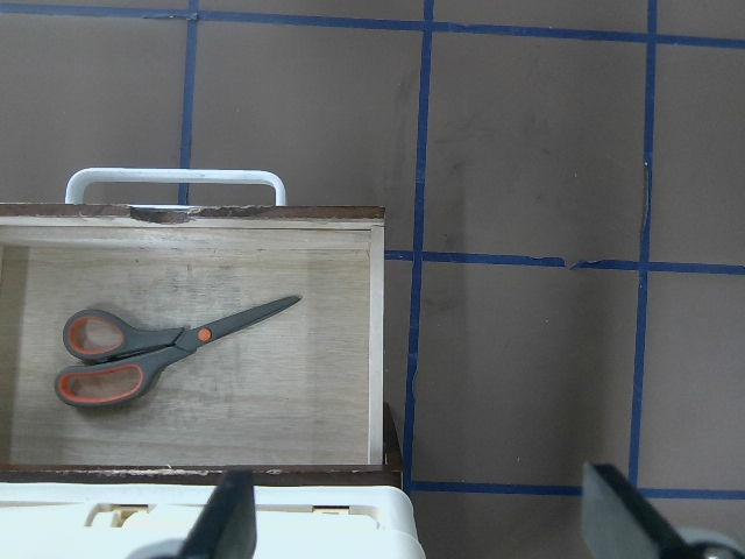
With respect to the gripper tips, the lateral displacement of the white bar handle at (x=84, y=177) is 24 cm to the left.
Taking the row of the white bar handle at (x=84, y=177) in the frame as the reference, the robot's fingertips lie below it.
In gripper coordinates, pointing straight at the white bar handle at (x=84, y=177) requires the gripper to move up.
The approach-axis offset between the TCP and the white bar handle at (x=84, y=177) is 27 cm.
